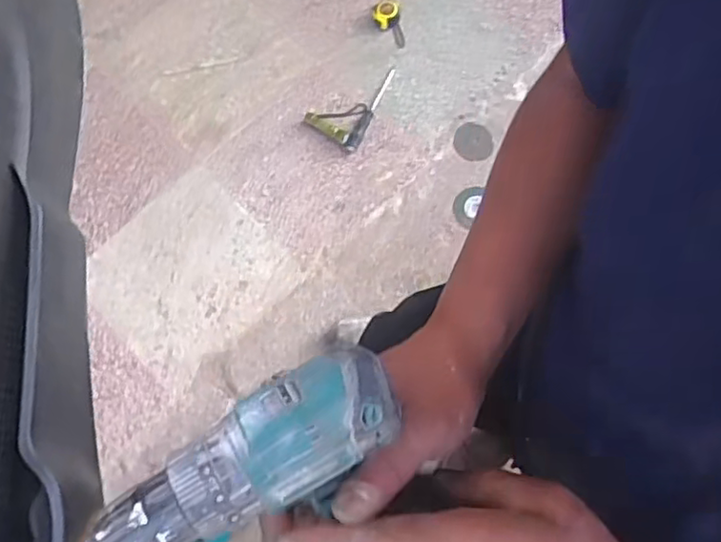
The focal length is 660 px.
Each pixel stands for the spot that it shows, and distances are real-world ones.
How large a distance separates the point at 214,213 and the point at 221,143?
0.18 metres

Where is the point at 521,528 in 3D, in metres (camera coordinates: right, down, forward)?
(0.077, 0.123, 0.315)

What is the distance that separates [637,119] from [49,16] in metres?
0.63

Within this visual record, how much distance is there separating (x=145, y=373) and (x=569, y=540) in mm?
1272

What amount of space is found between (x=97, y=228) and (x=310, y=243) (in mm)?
498

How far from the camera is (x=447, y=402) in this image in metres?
0.36

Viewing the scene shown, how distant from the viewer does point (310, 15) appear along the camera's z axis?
1645 mm

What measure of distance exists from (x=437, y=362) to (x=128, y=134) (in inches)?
55.47

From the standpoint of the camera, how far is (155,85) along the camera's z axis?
1619mm

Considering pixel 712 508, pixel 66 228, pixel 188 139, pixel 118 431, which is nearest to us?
pixel 712 508

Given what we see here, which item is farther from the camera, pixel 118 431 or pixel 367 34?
pixel 367 34

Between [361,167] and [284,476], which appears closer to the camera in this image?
[284,476]

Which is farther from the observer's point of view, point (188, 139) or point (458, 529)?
point (188, 139)

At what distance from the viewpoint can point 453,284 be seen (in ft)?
1.45

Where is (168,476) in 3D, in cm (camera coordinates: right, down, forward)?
(-9.2, 9.8, 31.3)

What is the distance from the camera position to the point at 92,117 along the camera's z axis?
5.191 ft

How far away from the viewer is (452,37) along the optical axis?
5.341 feet

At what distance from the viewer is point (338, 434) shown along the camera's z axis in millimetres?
314

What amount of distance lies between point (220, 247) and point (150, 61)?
521 millimetres

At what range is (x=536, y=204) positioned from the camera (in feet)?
1.47

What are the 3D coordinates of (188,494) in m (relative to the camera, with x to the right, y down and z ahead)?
(-0.080, 0.104, 0.306)

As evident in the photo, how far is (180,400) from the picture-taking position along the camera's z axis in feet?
4.71

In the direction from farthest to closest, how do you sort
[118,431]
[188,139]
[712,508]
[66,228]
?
[188,139], [118,431], [66,228], [712,508]
